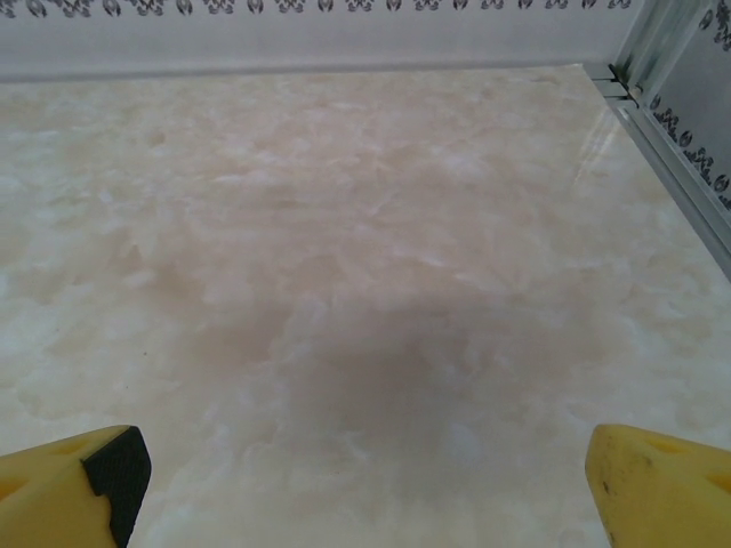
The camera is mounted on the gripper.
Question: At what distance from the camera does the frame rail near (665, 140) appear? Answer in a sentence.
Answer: I'd say 40.0 centimetres.

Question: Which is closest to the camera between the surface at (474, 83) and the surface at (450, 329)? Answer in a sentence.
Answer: The surface at (450, 329) is closer to the camera.

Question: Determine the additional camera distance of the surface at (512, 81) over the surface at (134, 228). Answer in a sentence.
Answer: The surface at (512, 81) is 11.0 centimetres farther back.

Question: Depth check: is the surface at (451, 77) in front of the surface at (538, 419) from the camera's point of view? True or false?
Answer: false

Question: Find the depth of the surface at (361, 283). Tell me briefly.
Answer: Depth: 26.7 centimetres.

